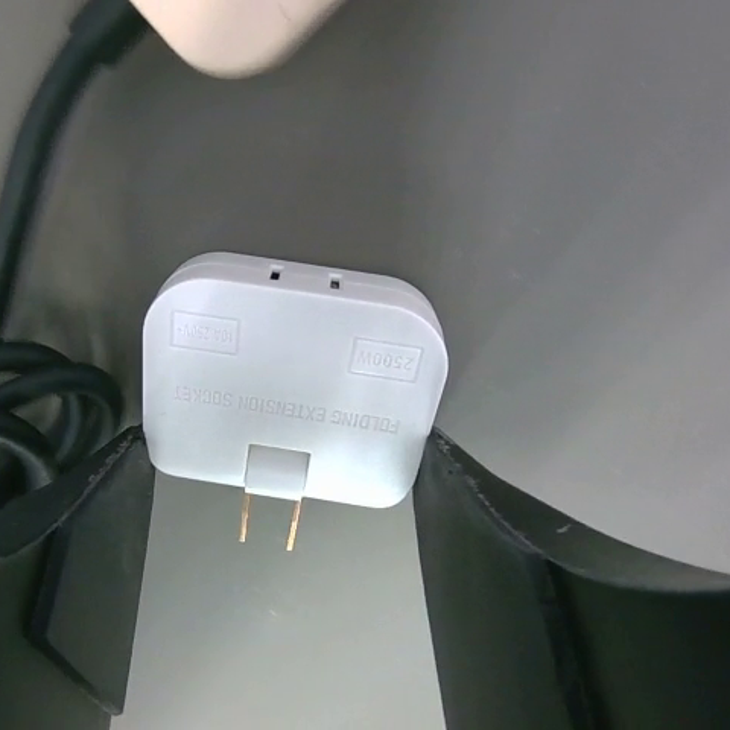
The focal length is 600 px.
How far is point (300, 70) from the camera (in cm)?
11.0
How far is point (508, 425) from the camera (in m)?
0.146
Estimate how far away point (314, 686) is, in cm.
20.6
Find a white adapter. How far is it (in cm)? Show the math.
Position in the image: (294, 376)
Edge pixels: (143, 359), (437, 403)
Span in pixels = √((437 − 143)² + (403 − 359)²) = 297 px
Actual span ≈ 6.1 cm
Depth = focal length × actual span / span in pixels = 600 × 6.1 / 297 = 12.3 cm
